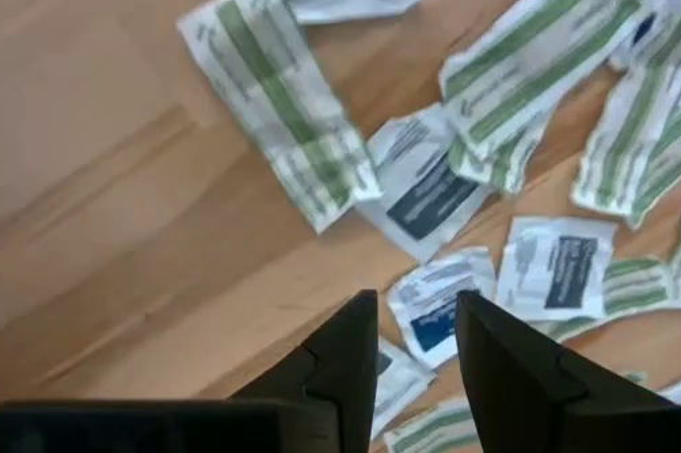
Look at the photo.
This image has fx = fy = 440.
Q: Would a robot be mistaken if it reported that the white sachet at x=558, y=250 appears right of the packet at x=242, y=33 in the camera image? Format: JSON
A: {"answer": "no"}
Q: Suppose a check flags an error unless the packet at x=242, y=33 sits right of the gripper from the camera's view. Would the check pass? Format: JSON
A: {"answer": "no"}
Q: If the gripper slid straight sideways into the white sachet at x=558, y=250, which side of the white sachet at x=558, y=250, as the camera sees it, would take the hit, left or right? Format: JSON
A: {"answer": "left"}
